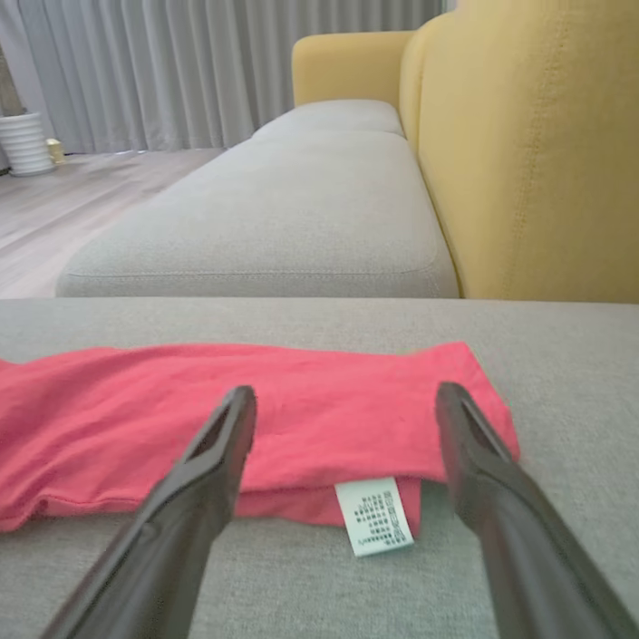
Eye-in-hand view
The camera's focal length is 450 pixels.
The label seen at <375, 516> is approximately 2.5 centimetres in width.
The camera sees the label seen at <375, 516> at a depth of 18.6 centimetres.
